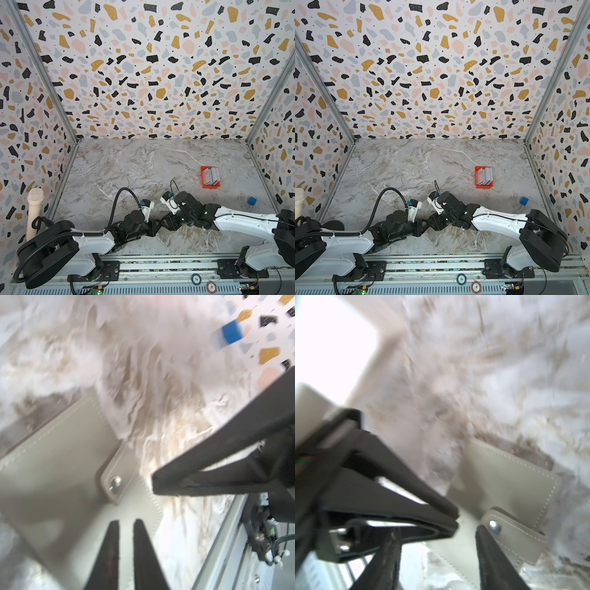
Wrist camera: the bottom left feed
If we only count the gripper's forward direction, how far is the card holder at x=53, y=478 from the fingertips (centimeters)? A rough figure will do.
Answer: 2 centimeters or so.
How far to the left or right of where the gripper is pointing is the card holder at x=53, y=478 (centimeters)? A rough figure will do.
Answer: Something like 4 centimeters to the left.
